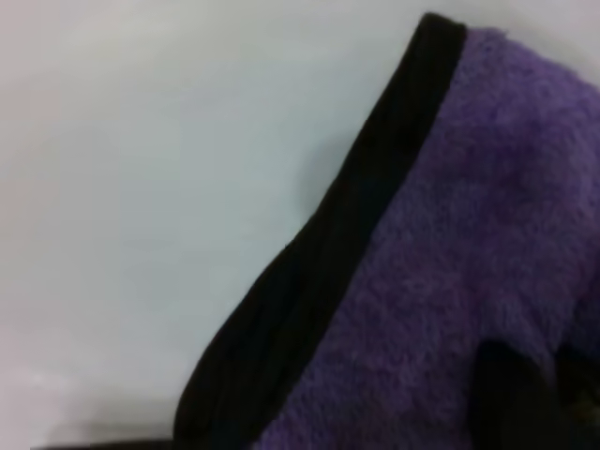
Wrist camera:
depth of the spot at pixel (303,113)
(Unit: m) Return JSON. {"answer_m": 0.135}
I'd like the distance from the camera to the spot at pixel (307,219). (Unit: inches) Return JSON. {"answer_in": 5.4}
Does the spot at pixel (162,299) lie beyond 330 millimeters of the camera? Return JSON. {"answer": false}
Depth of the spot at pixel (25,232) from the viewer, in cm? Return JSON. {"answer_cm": 14.4}
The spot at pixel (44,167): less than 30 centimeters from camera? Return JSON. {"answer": true}
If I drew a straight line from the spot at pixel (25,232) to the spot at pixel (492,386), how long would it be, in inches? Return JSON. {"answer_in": 4.5}
